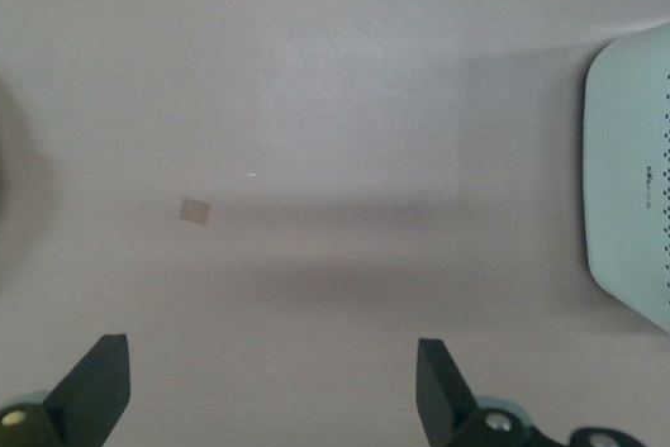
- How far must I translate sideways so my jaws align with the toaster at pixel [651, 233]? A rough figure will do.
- right by 0.27 m
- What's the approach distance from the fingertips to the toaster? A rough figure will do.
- ~0.19 m
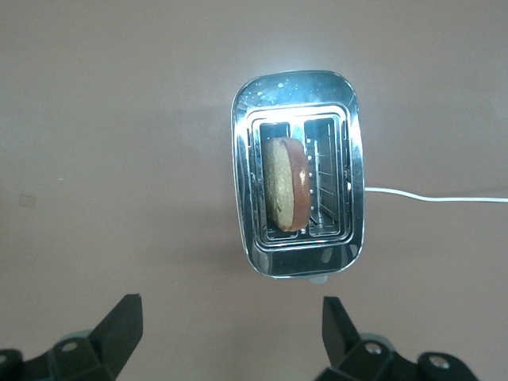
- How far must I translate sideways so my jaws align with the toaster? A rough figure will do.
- right by 0.07 m
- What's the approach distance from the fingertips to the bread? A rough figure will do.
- ~0.17 m
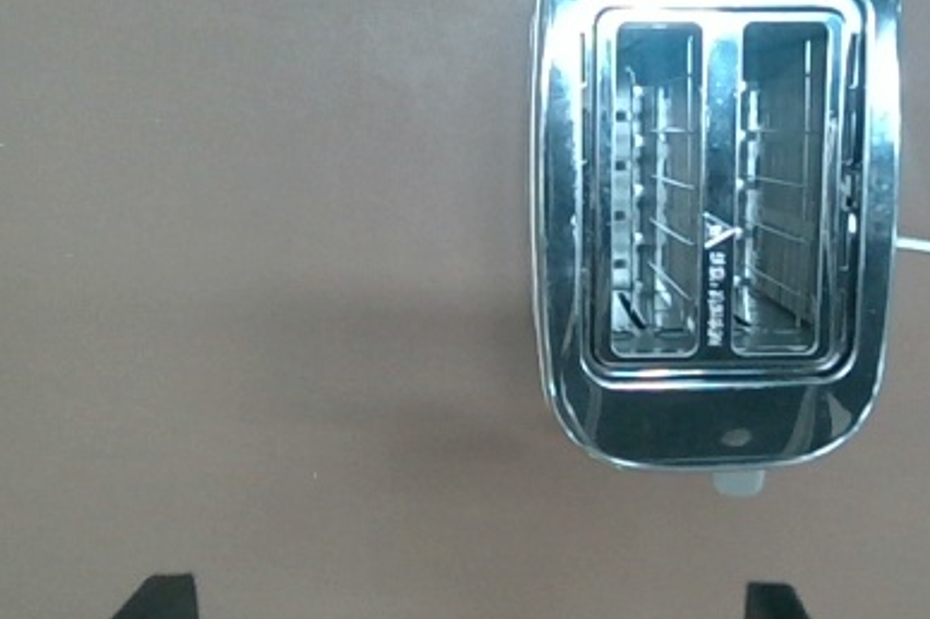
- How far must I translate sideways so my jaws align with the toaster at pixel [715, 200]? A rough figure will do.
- right by 0.09 m
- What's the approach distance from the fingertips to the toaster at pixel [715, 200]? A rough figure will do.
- ~0.23 m
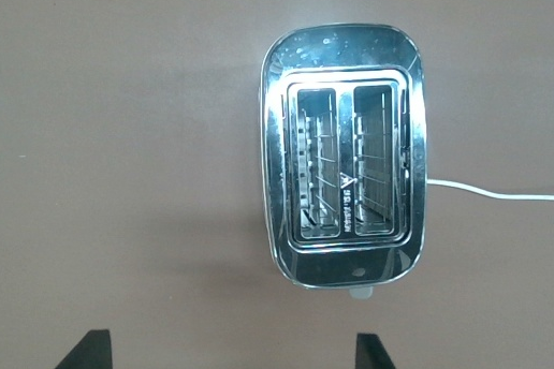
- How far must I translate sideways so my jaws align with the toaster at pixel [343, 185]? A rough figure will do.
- right by 0.09 m
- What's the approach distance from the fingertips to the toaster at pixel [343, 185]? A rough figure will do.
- ~0.23 m
